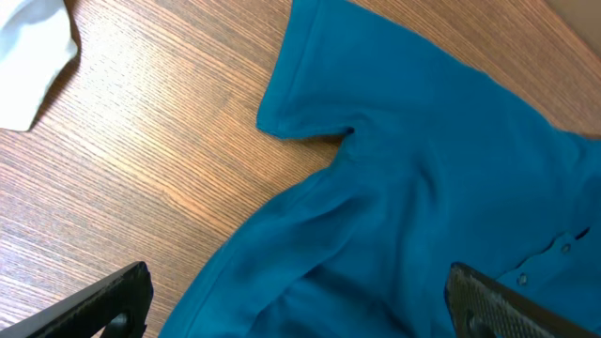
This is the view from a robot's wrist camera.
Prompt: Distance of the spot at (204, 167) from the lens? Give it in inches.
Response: It's about 9.6 inches away.

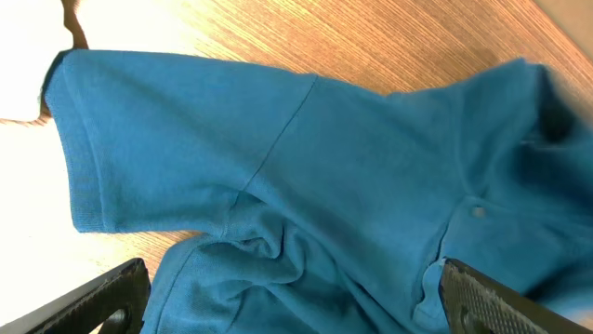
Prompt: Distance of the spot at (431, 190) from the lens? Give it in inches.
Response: It's about 11.5 inches away.

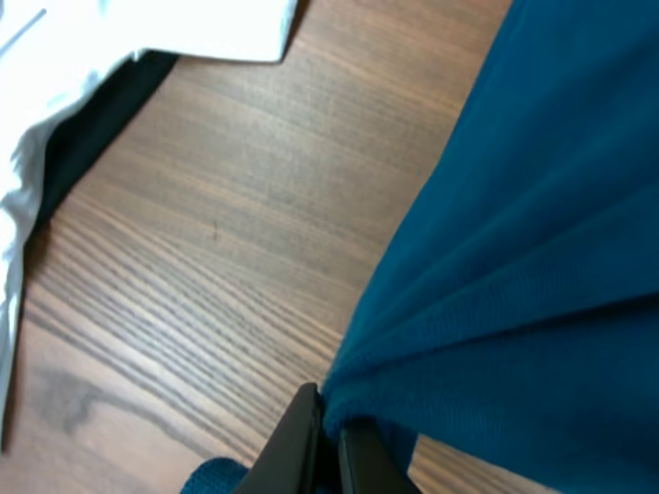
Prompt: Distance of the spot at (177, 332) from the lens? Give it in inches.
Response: It's about 10.4 inches away.

